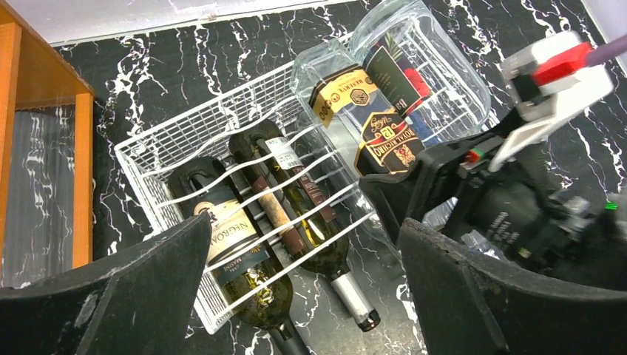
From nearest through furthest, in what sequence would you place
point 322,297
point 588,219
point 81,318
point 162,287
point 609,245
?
point 81,318, point 162,287, point 609,245, point 588,219, point 322,297

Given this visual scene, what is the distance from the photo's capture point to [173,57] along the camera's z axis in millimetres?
515

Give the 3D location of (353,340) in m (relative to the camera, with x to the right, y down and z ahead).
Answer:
(0.060, 0.209, 0.416)

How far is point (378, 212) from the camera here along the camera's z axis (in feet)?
0.96

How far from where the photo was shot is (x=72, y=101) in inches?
18.21

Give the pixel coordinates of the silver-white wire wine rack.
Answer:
[148, 148]

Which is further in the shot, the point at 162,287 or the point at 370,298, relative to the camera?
the point at 370,298

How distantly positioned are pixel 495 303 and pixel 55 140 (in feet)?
1.86

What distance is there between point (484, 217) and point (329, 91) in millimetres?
181

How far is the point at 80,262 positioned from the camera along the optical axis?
0.40 meters

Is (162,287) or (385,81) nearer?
(162,287)

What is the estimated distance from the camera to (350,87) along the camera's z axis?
0.32m

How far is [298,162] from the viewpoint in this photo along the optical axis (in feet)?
1.32

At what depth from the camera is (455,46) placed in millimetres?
330

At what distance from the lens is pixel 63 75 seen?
1.365 feet

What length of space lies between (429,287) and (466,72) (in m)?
0.29

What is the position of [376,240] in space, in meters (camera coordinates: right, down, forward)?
(0.098, 0.086, 0.456)

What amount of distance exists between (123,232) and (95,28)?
0.34 meters
